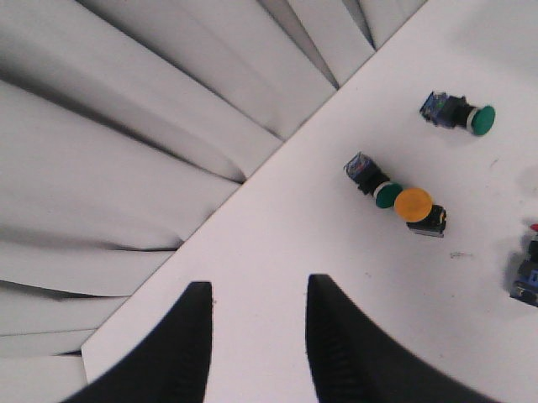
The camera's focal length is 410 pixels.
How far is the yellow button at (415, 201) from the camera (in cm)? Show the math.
Physical size ≈ 3.7 cm
Opposite edges: (400, 217), (425, 192)
Size in the image = √((425 − 400)² + (217 − 192)²) = 35 px
Depth = focal length × physical size / size in the image = 410 × 3.7 / 35 = 43.3 cm
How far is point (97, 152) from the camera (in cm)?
47.9
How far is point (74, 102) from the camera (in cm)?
43.9
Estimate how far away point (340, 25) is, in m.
0.540
